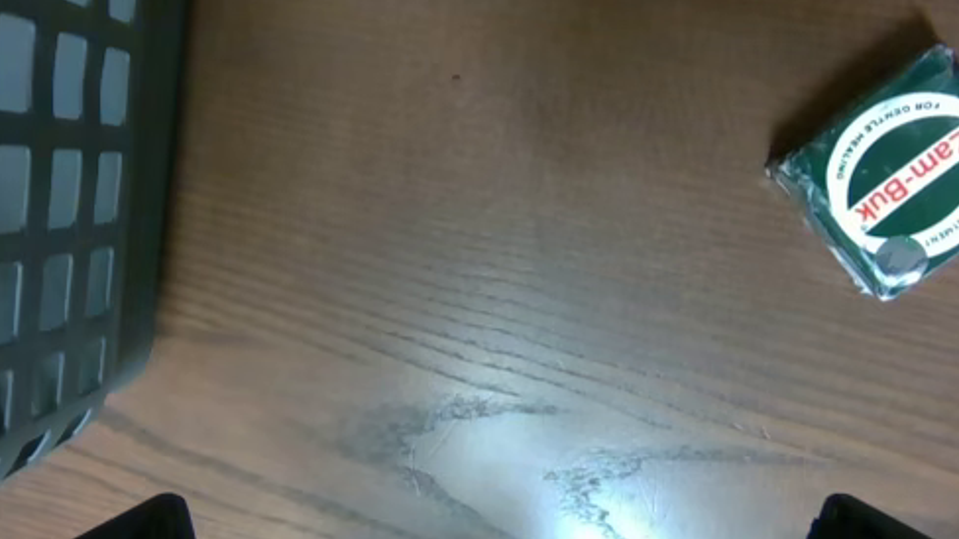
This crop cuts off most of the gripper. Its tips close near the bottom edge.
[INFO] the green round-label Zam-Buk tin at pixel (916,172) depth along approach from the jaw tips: 0.143 metres
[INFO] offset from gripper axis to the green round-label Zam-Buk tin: right: 0.143 metres; up: 0.019 metres
